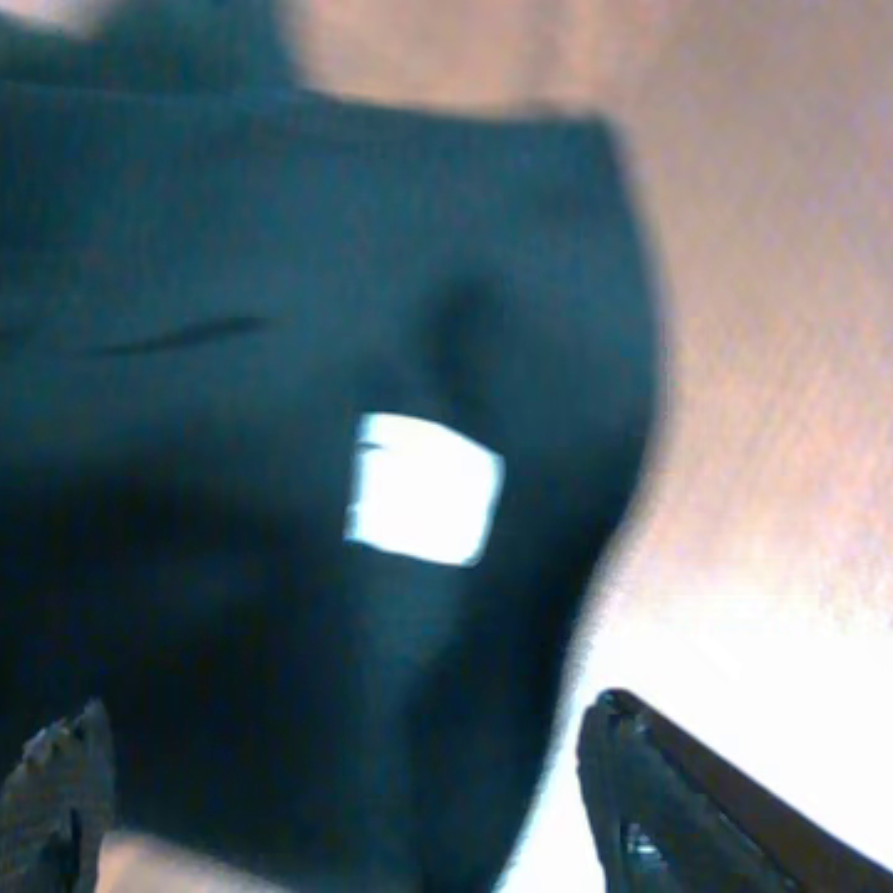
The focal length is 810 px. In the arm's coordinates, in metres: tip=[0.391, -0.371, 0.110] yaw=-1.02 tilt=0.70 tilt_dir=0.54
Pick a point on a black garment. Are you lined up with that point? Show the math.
Black garment: pixel (157, 284)
Where the gripper would land, going straight down: (339, 687)
Offset right in the picture ~ -0.052 m
Offset up in the picture ~ 0.108 m
Picture right, in the arm's axes = (cos(yaw), sin(yaw)) = (cos(-1.02), sin(-1.02)) = (0.523, -0.852)
Picture up, in the arm's axes = (-sin(yaw), cos(yaw)) = (0.852, 0.523)
Move = offset right * picture right + offset up * picture up = -0.052 * (0.523, -0.852) + 0.108 * (0.852, 0.523) = (0.065, 0.101) m
Target = tip + move = (0.391, -0.371) + (0.065, 0.101) = (0.456, -0.270) m
Length of the move = sqrt(0.065**2 + 0.101**2) = 0.120 m
Lined up (within 0.02 m)? 0.120 >= 0.02, so no
